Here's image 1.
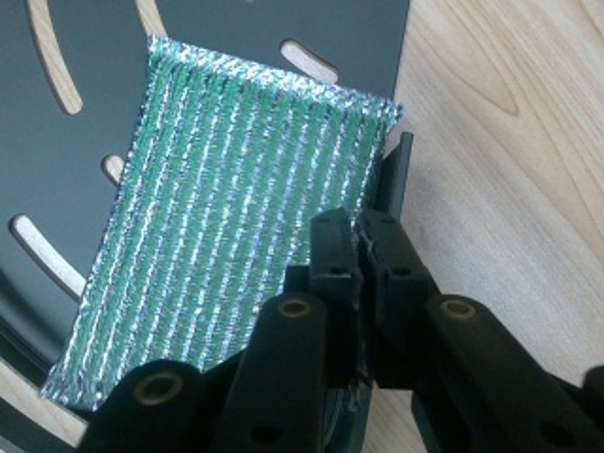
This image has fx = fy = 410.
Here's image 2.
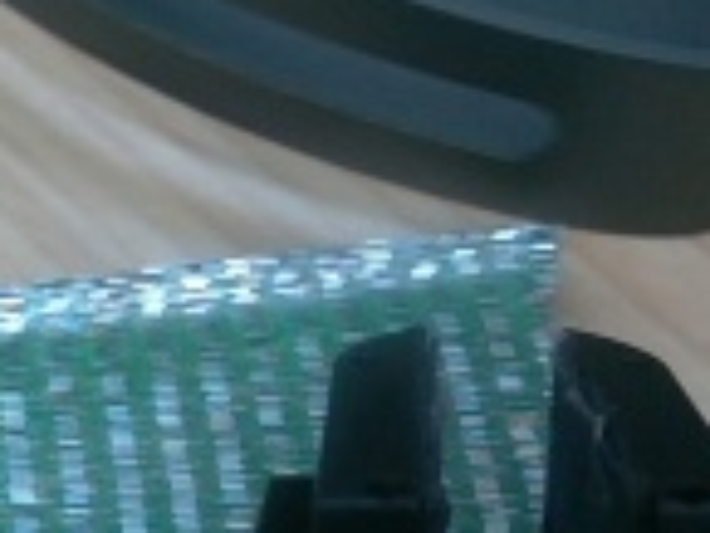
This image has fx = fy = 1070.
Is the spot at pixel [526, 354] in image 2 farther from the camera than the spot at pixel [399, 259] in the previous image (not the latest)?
yes
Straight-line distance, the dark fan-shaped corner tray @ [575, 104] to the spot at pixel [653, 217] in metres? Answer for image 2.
0.030 m
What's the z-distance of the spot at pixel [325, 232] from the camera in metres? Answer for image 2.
0.164 m
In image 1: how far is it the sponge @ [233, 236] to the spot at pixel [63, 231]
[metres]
0.075 m
